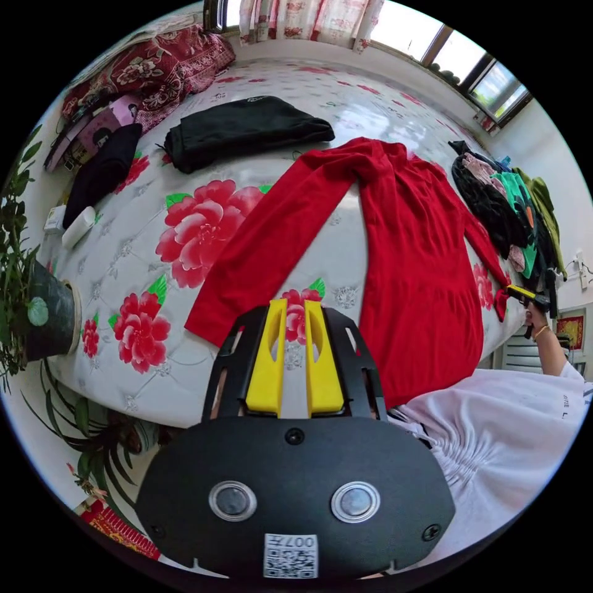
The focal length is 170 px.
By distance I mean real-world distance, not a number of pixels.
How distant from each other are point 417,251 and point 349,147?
264 mm

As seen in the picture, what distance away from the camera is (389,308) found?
0.246m

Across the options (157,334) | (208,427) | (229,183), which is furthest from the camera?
(229,183)

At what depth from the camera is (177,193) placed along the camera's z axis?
24.0 cm

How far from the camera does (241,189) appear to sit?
9.98 inches

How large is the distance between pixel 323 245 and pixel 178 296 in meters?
0.234

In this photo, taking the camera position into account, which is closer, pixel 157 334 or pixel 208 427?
pixel 208 427

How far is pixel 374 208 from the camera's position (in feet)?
0.879

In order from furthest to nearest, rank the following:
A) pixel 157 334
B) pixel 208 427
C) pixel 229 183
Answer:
pixel 229 183 > pixel 157 334 > pixel 208 427

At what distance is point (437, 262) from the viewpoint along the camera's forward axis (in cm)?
27.2

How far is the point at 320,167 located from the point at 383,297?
0.847 feet

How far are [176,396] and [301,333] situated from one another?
0.211m

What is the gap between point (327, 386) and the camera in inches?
2.67

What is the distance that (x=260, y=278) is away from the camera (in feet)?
0.760

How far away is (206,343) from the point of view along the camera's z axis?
21.4 cm

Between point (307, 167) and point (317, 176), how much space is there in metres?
0.036

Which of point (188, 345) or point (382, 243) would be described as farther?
point (382, 243)

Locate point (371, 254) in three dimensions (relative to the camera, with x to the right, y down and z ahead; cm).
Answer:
(11.7, -7.5, 26.1)

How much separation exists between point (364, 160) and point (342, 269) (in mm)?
237

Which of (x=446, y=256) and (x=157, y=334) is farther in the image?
(x=446, y=256)

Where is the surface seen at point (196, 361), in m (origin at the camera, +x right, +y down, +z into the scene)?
(-0.142, 0.085, 0.207)

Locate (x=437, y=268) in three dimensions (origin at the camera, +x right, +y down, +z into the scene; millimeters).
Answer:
(270, -62, 271)

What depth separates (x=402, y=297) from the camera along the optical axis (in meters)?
0.252
